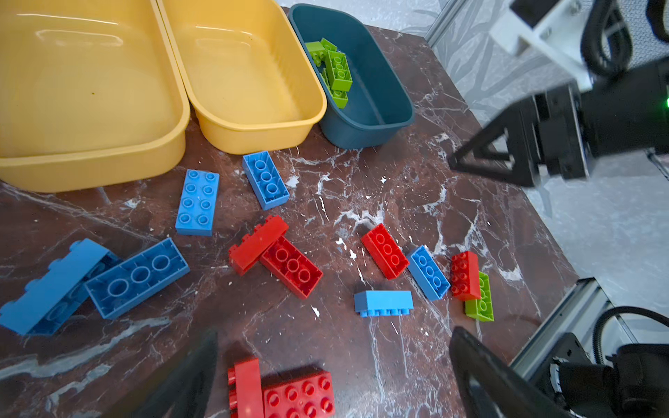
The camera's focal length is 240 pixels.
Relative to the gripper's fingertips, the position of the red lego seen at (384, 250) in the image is higher.
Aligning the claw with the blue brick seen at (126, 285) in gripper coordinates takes 17.4 cm left and 5.7 cm down.
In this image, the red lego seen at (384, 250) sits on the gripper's right.
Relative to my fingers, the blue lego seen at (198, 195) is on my left.
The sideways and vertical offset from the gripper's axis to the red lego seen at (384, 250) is 7.0 cm right and 9.8 cm down.
